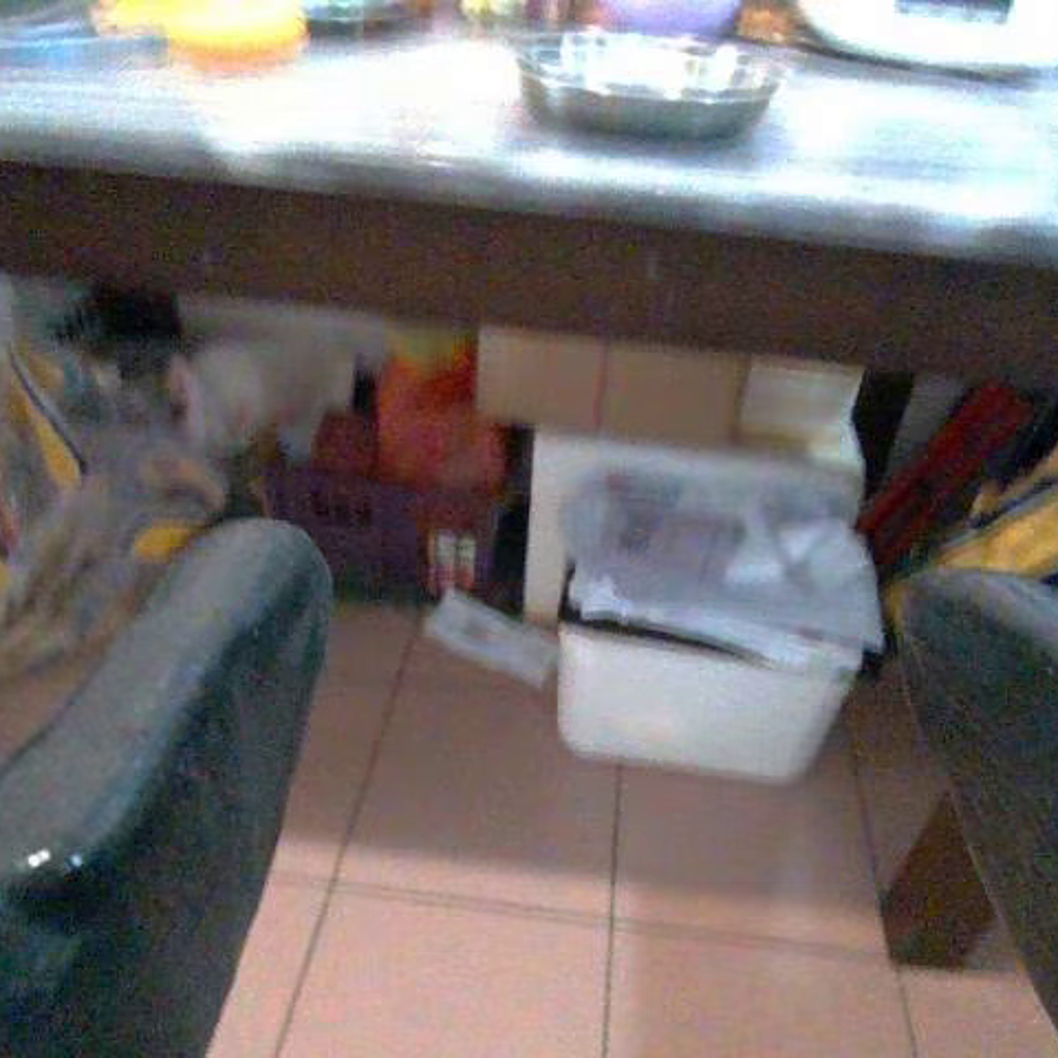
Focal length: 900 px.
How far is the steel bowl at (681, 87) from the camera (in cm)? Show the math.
Physical size ≈ 13.7 cm
Endpoints: (520, 73), (773, 96)
Size in the image = √((773 - 520)² + (96 - 73)²) = 254 px
Distance from the camera = focal length × physical size / size in the image = 900 × 13.7 / 254 = 48.5 cm
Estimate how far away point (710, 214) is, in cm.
41.8
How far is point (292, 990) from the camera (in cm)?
80.9
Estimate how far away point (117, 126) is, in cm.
42.2
